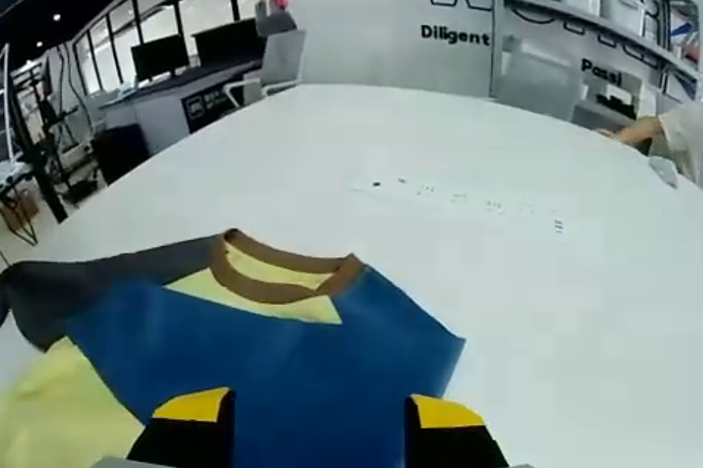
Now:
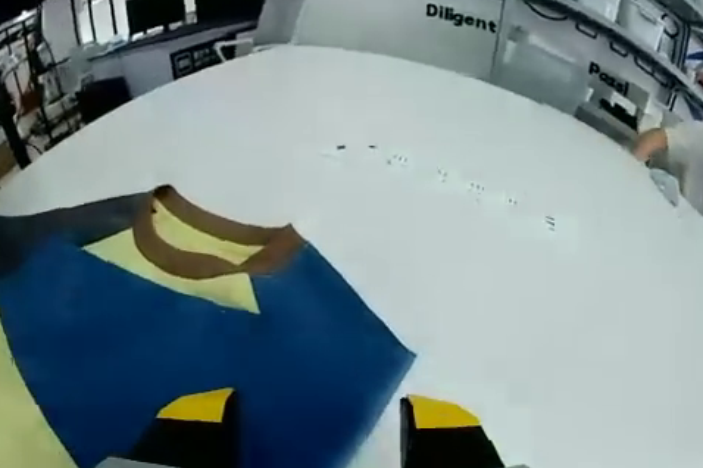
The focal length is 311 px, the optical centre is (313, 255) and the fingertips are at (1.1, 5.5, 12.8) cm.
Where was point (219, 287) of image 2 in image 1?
[303, 308]
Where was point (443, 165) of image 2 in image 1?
[464, 187]
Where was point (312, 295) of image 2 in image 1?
[380, 307]
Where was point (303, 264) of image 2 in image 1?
[368, 284]
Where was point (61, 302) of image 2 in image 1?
[149, 334]
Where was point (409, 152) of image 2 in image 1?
[434, 180]
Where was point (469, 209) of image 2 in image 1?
[492, 224]
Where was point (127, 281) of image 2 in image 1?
[214, 311]
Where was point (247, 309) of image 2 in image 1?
[332, 323]
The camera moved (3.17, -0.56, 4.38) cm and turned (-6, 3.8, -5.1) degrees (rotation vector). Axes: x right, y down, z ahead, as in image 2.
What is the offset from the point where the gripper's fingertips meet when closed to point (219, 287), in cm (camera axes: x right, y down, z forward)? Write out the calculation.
Same point in image 1: (303, 308)
Lens distortion: small
Corrected for the turn = (303, 308) rotated by (6, -3.8, 5.1) degrees = (279, 273)
Disparity in x = 279 − 219 = 60 px
Pixels from centre = 279 − 313 = -34 px
Depth = (focal length × move right − pixels from centre × move ahead) ÷ disparity = (311 × 3.17 − (-34) × 4.38) ÷ 60 = (985.87 − (-148.92)) ÷ 60 = 1134.79 ÷ 60 = 18.9 cm
Right of the camera ≈ -6.0 cm
Down from the camera ≈ 2.0 cm
From the fingertips = (right, down, depth) − fingertips = (-6.0, 2.0, 18.9) − (1.1, 5.5, 12.8) = (-7.1, -3.5, 6.1) cm
Between the fingers? no
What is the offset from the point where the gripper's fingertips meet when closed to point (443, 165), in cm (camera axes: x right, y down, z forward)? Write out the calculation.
Same point in image 1: (464, 187)
Lens distortion: too large to triangulate
Depth ≈ 29.4 cm
Right of the camera ≈ 13.5 cm
Down from the camera ≈ -9.4 cm
From the fingertips = (right, down, depth) − fingertips = (13.5, -9.4, 29.4) − (1.1, 5.5, 12.8) = (12.4, -14.9, 16.6) cm
Between the fingers? no
